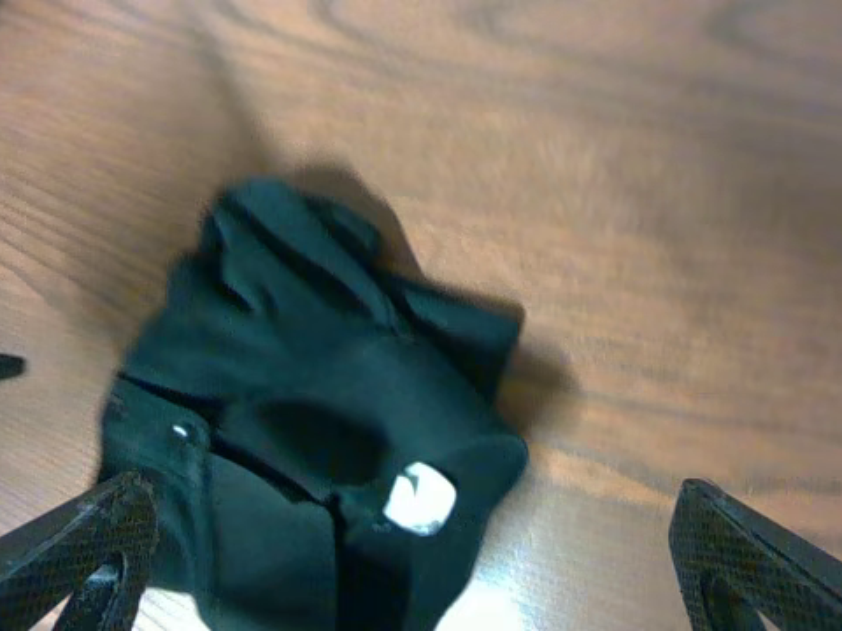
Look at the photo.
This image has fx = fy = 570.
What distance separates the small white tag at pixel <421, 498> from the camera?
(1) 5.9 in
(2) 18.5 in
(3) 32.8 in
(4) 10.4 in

(4)

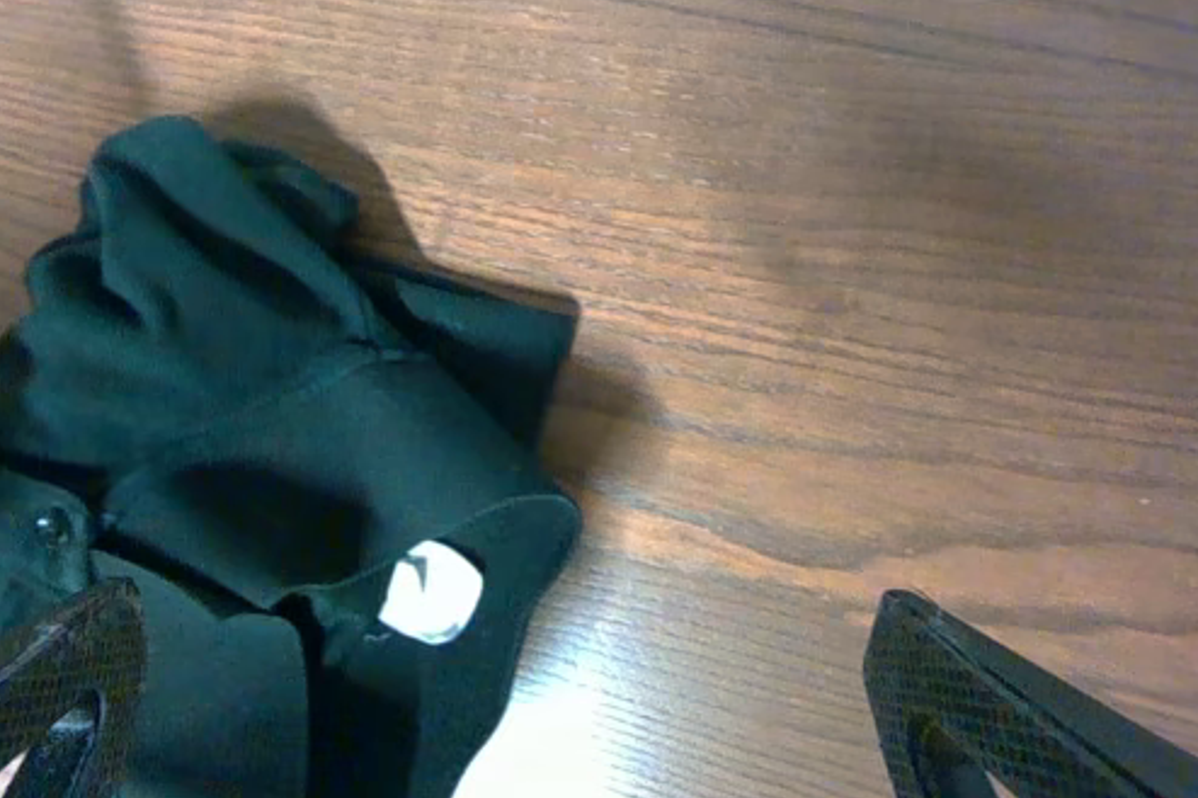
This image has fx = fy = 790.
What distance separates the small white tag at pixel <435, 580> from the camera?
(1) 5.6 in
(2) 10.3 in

(2)

